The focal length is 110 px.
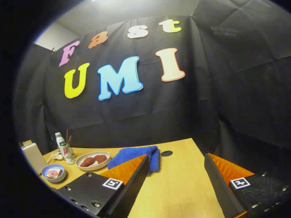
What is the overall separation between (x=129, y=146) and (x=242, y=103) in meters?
0.745

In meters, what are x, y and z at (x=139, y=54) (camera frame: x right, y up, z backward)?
(-0.073, 0.448, -0.729)

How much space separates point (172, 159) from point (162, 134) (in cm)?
32.6

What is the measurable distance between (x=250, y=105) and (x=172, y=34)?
81.3 cm

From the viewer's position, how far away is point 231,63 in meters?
0.427

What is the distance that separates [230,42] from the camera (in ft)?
1.290

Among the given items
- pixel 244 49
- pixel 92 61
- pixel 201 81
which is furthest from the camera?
pixel 92 61

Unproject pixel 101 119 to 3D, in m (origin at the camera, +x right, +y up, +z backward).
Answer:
(-0.312, -0.079, -0.758)

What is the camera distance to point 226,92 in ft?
1.637

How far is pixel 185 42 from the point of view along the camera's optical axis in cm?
68.0

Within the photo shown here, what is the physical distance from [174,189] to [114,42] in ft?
3.583

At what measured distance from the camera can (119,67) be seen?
74.8cm

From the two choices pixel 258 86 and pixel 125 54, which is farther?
pixel 125 54

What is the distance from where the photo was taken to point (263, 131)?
27.1 cm

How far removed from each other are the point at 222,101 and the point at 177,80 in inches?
12.79

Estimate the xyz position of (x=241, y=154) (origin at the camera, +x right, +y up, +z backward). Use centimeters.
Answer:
(51.5, -30.3, -41.0)

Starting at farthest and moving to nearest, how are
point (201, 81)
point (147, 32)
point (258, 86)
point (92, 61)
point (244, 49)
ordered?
point (92, 61) → point (147, 32) → point (201, 81) → point (244, 49) → point (258, 86)

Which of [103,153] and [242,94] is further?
[103,153]

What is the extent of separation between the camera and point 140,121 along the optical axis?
0.715 meters

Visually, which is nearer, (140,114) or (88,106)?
(140,114)

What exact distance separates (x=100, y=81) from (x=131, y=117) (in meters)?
0.391

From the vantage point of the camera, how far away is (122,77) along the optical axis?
74.1 centimetres

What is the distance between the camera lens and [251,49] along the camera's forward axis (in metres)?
0.274
